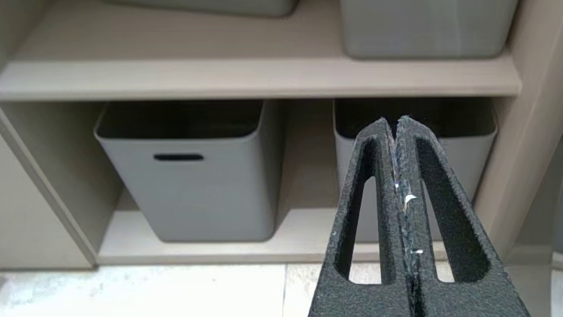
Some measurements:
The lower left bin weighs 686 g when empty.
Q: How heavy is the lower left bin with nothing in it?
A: 686 g
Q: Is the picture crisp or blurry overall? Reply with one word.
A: Blurry
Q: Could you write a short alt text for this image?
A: A dark gripper in front of a pale shelving unit holding grey bins.
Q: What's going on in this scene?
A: A dark, rough-textured gripper with two fingers close together reaches in from the lower right. Behind it is a pale shelving unit with grey bins on two levels, the upper ones cut off by the top of the photo. A light-coloured floor runs along the bottom.
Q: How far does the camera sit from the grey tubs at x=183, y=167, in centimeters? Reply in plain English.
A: About 82.4cm from the camera.
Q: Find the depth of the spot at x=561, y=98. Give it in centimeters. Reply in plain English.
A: It's 56.1cm away.
